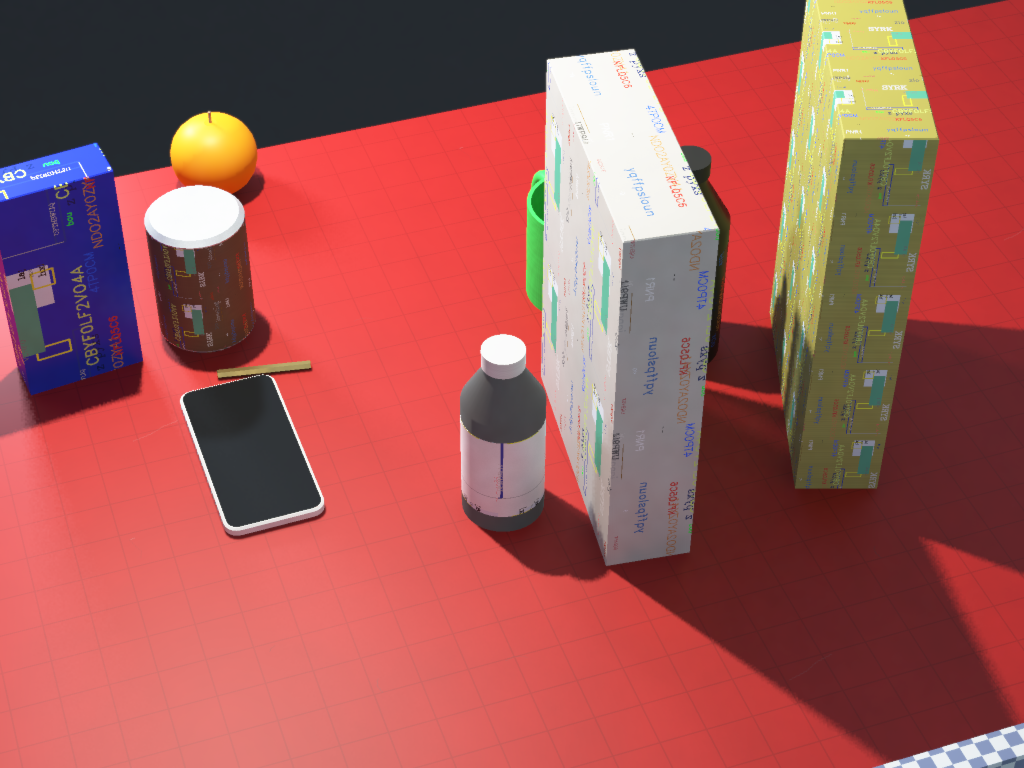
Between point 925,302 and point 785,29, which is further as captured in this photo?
point 785,29

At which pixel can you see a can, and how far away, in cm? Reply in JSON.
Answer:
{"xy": [200, 268], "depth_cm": 151.3}

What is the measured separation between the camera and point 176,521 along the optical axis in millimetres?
1445

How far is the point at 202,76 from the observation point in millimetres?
3153

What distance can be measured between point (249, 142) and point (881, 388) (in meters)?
0.585

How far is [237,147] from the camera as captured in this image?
1679 mm

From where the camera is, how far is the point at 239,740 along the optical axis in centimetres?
130.5

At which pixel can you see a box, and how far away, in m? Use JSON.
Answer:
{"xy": [625, 303], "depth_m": 1.254}

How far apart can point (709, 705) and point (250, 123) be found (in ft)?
6.257

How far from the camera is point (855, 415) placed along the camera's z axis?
1.421 meters

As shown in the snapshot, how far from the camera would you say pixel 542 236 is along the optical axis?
1562 mm

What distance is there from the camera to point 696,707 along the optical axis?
52.21 inches

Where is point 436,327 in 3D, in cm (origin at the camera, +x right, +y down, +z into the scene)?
(-5.9, -4.4, 159.8)

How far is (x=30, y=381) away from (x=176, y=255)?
147 millimetres

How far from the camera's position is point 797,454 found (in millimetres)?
1457

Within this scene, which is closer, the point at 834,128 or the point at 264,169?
the point at 834,128

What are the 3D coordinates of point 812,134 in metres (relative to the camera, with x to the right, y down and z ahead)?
(0.203, -0.169, 1.389)

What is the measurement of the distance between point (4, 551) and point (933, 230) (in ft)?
2.574

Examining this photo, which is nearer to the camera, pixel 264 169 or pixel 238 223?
pixel 238 223
